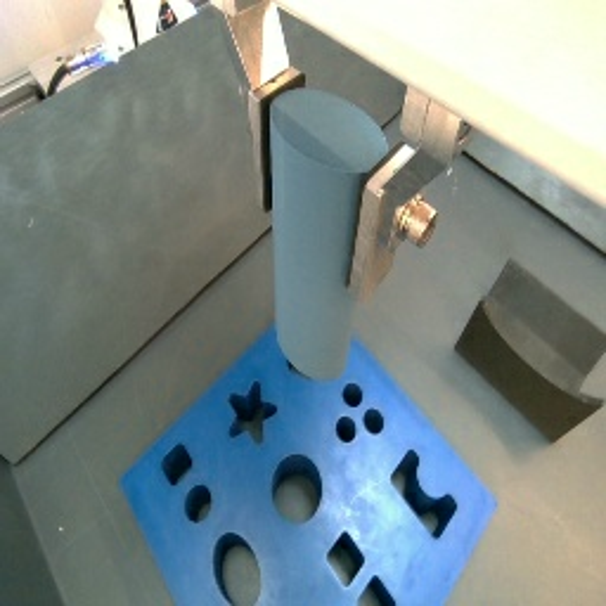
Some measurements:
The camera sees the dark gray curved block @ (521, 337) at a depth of 38.5 cm.
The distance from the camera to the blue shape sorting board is 30.4 cm.
